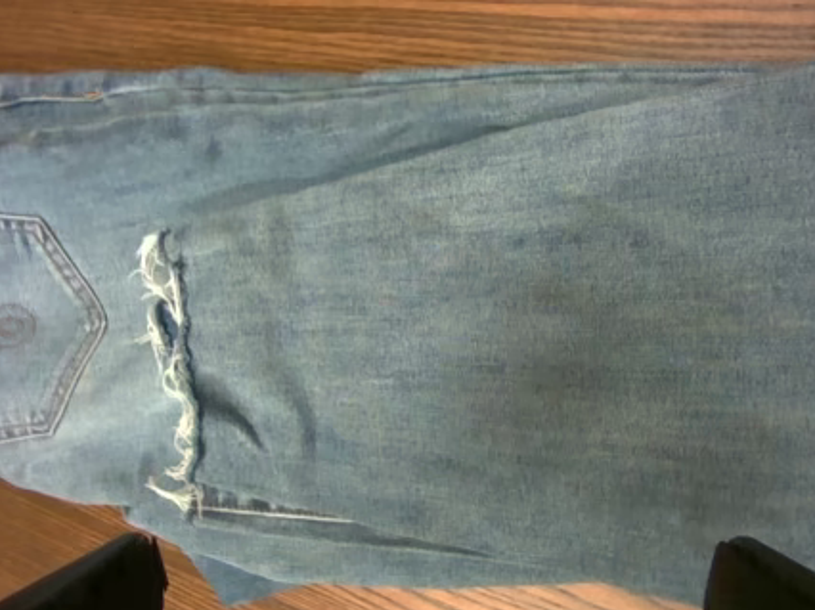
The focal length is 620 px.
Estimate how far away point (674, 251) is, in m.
0.22
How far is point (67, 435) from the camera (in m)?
0.32
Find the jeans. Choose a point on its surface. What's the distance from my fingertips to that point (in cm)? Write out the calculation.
Where the fingertips would meet: at (432, 569), depth ≈ 9.5 cm
Jeans: at (492, 326), depth ≈ 25.7 cm
Ahead = object depth - fingertip depth = 25.7 - 9.5 = 16.2 cm
Right of the fingertips ≈ 2.4 cm
Down from the fingertips ≈ -4.1 cm
Distance = sqrt(ahead^2 + right^2 + down^2) = sqrt(16.2^2 + 2.4^2 + (-4.1)^2) = 16.9 cm
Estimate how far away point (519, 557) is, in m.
0.27
